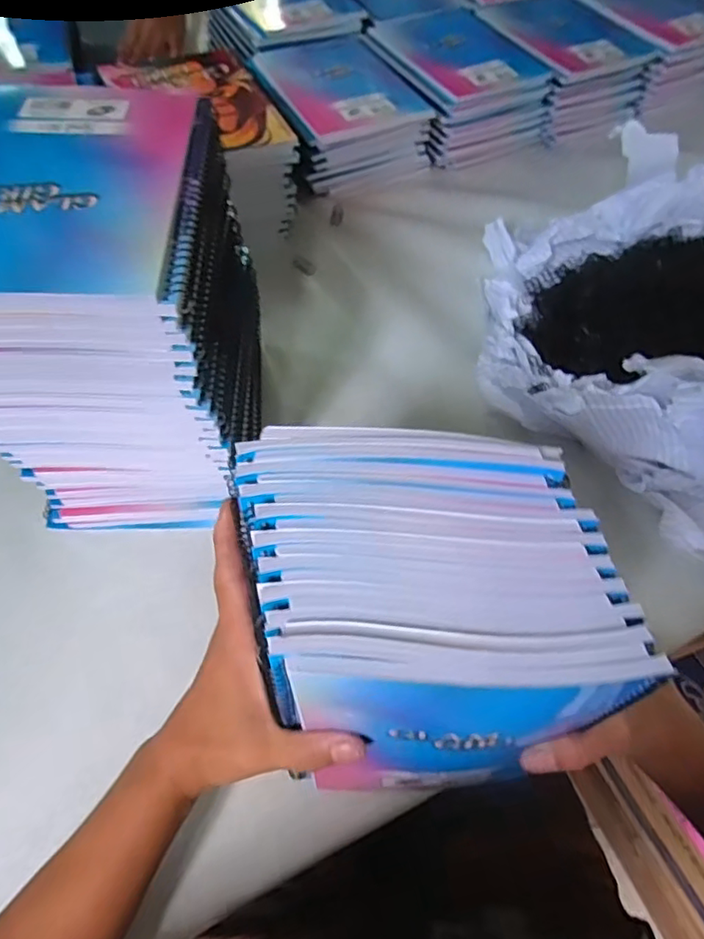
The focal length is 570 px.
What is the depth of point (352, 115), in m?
0.675
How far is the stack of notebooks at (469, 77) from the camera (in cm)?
75.9
